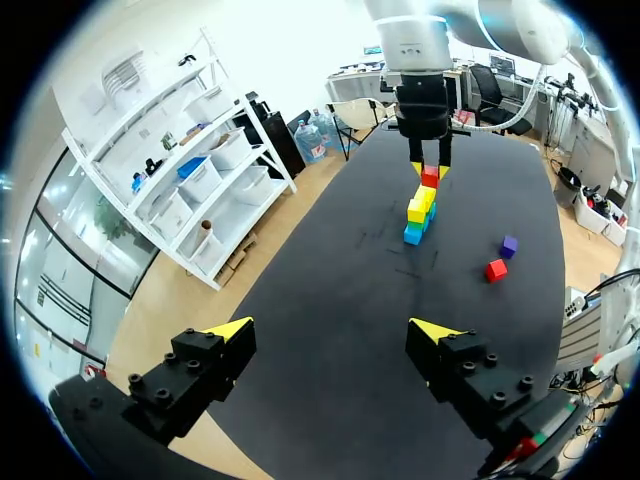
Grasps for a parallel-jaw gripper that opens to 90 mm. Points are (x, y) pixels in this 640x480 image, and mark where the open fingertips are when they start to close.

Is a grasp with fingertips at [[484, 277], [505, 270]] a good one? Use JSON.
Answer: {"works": true}

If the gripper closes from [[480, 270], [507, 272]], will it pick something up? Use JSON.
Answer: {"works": true}

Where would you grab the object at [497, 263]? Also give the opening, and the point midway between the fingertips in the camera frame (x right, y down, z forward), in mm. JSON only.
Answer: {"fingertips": [[479, 275], [508, 270]], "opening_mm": 71, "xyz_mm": [311, 53, 306]}

